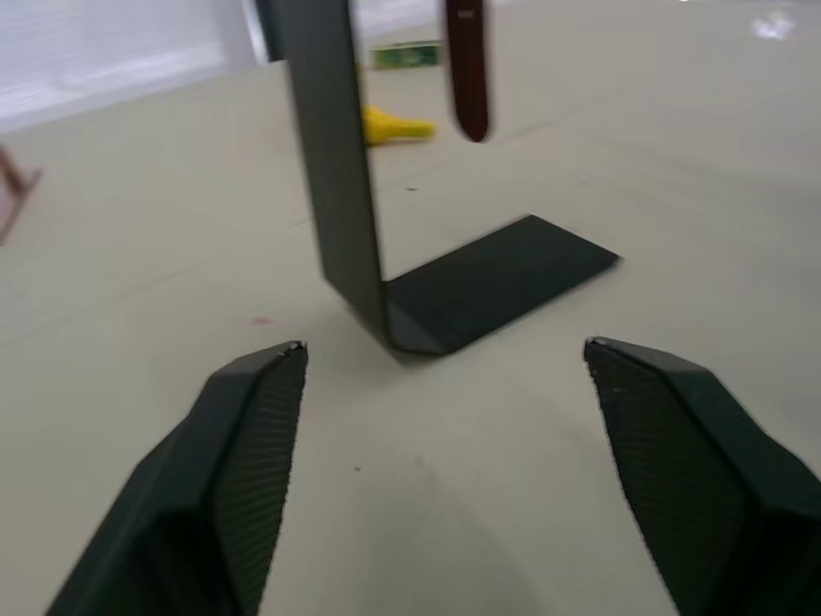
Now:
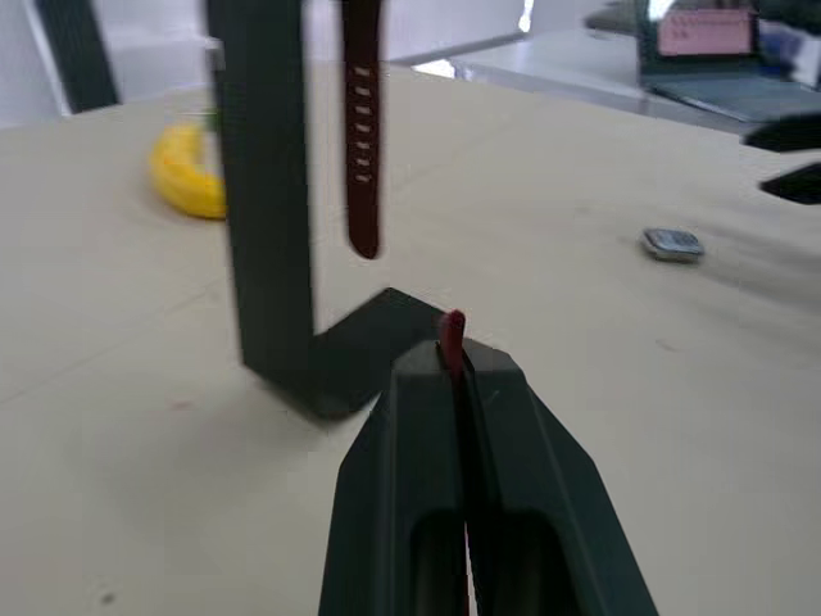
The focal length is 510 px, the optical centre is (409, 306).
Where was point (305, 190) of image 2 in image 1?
moved
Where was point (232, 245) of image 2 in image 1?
moved
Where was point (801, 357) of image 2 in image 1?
out of view
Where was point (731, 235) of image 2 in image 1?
out of view
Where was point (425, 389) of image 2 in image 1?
on the gripper
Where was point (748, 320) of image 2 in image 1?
out of view
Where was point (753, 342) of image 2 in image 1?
out of view
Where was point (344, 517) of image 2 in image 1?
on the gripper
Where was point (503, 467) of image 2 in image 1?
on the gripper
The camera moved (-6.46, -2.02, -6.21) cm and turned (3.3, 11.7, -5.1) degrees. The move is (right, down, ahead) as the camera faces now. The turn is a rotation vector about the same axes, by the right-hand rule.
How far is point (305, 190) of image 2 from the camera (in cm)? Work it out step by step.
Match in image 1: it moved, so can't triangulate
Estimated depth: about 17.6 cm
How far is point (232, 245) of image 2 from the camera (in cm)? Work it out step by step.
Match in image 1: it moved, so can't triangulate
Estimated depth: about 21.1 cm
